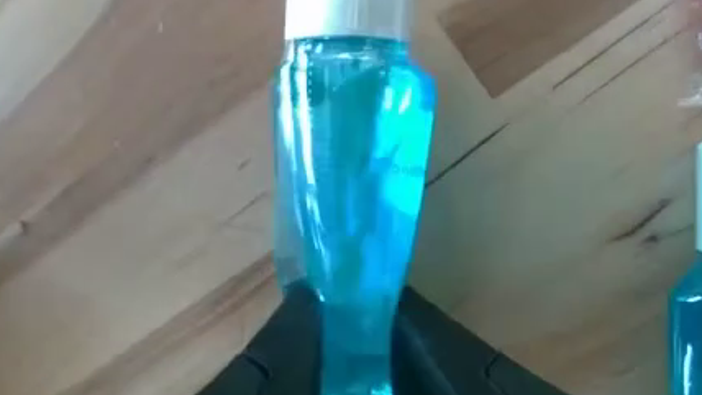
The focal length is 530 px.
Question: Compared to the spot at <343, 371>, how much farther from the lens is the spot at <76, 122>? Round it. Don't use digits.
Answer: One inch

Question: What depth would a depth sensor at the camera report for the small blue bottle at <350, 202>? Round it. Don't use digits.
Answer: Four inches

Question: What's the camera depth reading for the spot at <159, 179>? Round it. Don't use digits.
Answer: Five inches

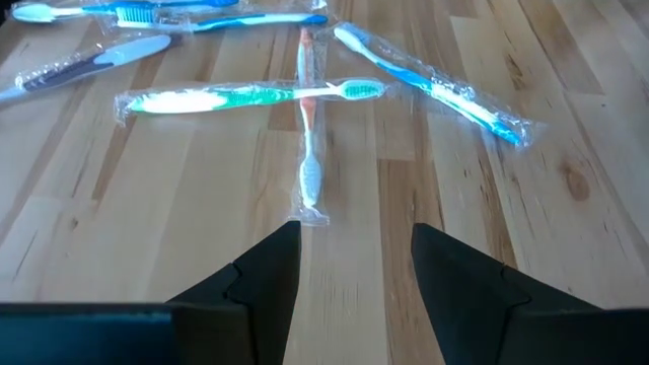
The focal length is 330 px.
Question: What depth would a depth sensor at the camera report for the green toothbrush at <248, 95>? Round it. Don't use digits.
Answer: Ten inches

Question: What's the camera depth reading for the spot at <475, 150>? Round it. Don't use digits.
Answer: Ten inches

